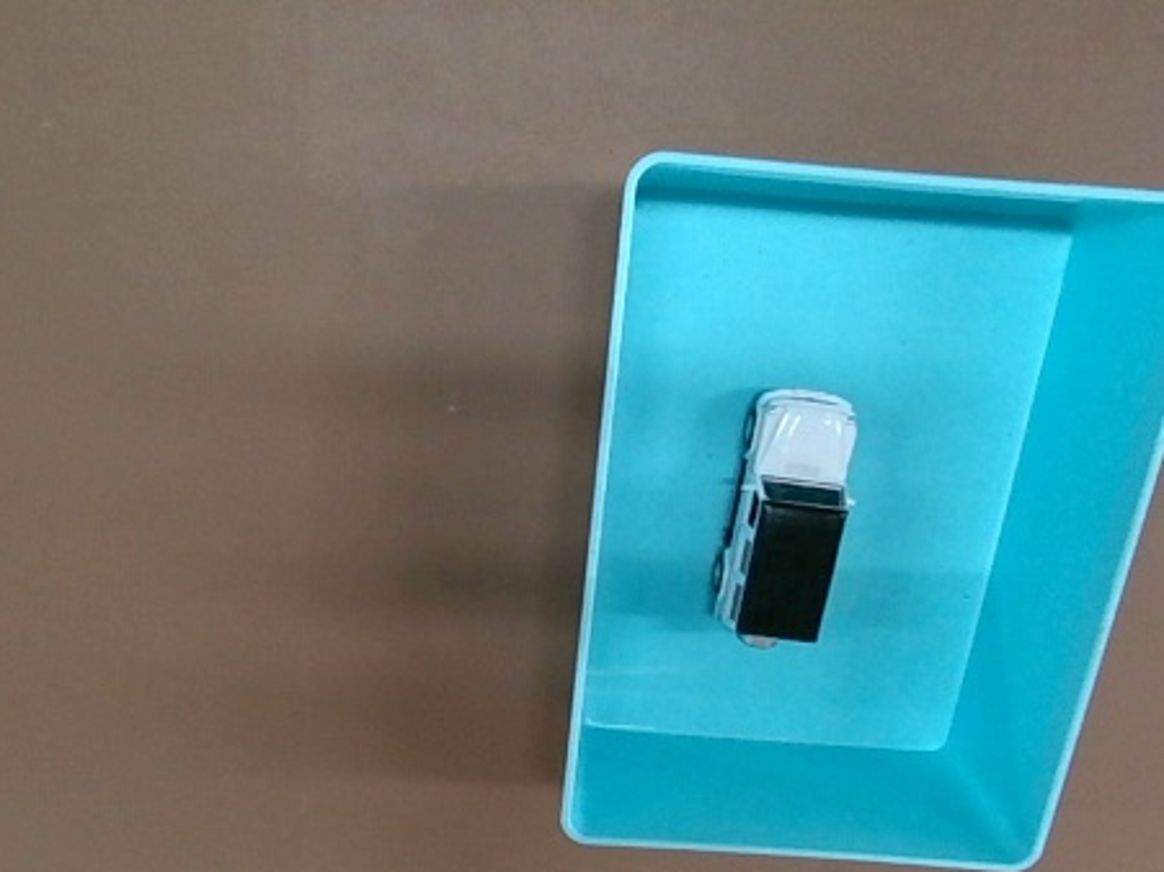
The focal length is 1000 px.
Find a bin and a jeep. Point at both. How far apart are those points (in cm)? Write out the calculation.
Bin: at (1129, 506), depth ≈ 43.2 cm
Jeep: at (788, 517), depth ≈ 47.8 cm
Offset in the image plane ≈ 13.7 cm
Depth offset = 47.8 − 43.2 = 4.6 cm
Straight-line distance = √(offset in the image plane² + depth offset²) = √(13.7² + 4.6²) = 14.5 cm
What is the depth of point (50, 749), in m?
0.60
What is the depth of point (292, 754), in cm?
59.6
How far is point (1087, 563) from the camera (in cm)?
45.9
